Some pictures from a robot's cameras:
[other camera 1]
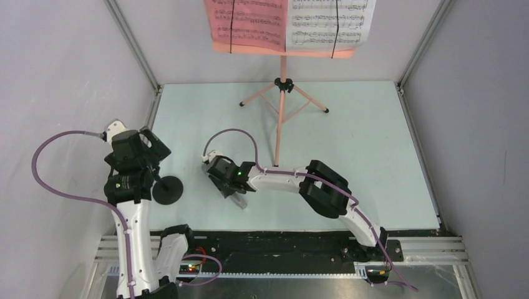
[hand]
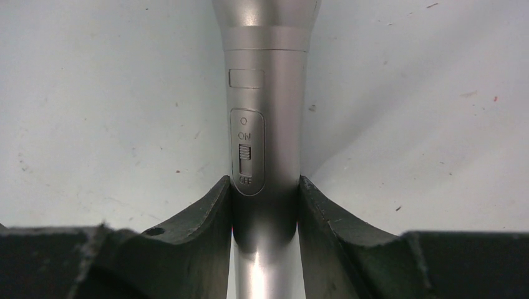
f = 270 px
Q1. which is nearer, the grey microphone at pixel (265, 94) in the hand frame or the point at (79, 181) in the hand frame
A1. The grey microphone at pixel (265, 94) in the hand frame

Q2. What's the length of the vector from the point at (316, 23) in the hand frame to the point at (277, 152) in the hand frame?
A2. 68 mm

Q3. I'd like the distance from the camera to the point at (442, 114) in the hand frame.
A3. 137 mm

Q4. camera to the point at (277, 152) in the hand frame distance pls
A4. 113 mm

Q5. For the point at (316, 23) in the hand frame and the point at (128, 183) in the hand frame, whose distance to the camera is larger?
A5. The point at (128, 183) in the hand frame

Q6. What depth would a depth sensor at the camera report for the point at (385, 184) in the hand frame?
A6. 148 mm

